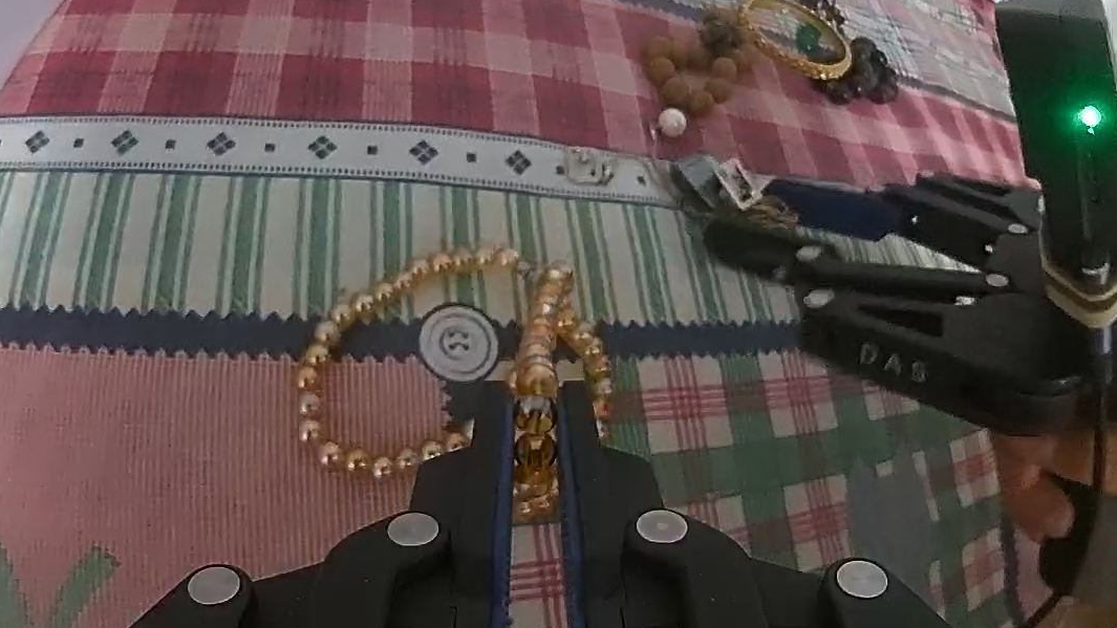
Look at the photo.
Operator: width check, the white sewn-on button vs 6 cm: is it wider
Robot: no
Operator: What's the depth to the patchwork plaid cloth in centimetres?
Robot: 22.1
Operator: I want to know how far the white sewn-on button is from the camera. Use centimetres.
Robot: 18.2
